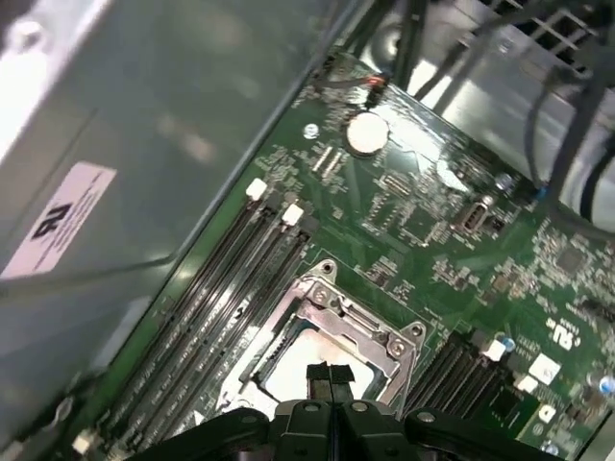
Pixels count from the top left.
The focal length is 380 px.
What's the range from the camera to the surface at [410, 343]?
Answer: 19.2cm
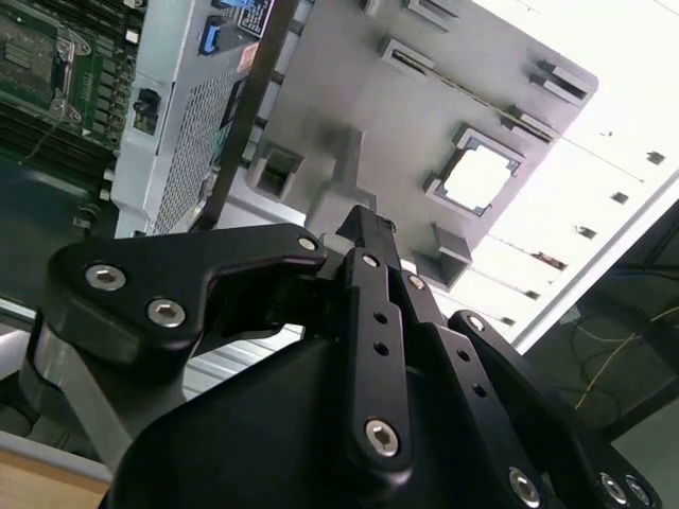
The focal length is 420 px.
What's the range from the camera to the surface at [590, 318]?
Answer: 142.5cm
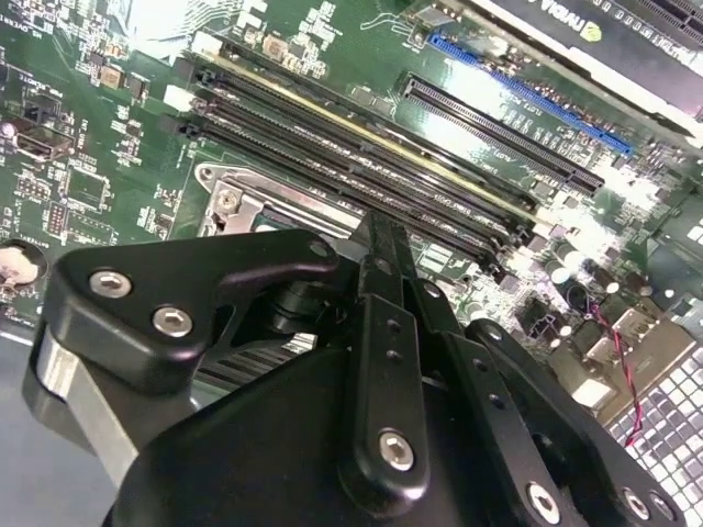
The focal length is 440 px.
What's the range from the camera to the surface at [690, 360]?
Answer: 18.0cm
